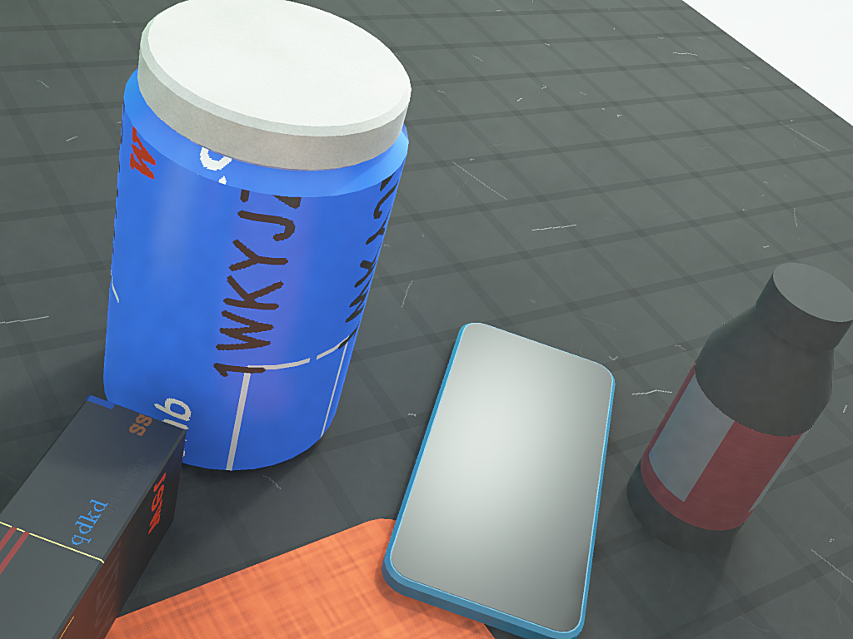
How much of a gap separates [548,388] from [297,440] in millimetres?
117

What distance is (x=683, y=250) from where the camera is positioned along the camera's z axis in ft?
1.857

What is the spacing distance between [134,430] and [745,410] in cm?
20.0

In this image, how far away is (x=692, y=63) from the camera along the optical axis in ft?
2.498

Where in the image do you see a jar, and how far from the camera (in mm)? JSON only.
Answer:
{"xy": [249, 222], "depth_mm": 301}

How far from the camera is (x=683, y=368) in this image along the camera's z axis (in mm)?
489

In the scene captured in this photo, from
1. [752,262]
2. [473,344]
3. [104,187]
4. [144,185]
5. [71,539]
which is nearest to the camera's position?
[71,539]

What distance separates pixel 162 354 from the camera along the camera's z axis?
0.340 metres

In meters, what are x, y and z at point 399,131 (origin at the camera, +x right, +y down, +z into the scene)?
(-0.008, -0.057, 0.321)

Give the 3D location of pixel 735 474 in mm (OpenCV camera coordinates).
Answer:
(109, 55, 374)

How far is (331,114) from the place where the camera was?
0.297m

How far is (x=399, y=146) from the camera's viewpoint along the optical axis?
12.87 inches

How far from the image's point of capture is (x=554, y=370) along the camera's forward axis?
451mm

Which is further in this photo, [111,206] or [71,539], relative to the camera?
[111,206]

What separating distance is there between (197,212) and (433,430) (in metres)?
0.144

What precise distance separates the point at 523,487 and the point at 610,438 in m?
0.062

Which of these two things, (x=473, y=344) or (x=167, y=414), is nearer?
(x=167, y=414)

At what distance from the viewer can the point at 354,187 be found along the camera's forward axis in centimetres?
30.7

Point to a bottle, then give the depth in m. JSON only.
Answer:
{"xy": [741, 411], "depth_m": 0.358}
